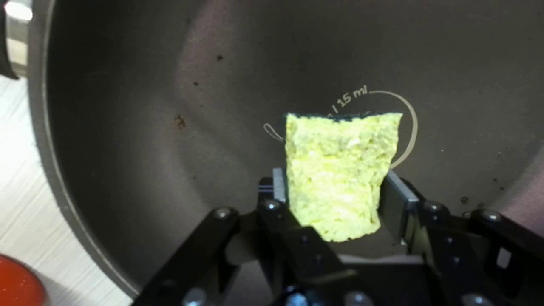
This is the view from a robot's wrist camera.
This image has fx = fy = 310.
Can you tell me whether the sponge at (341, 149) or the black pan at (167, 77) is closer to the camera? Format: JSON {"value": "sponge"}
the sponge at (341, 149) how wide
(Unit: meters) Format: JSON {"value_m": 0.047}
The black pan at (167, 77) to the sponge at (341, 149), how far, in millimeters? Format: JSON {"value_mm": 100}
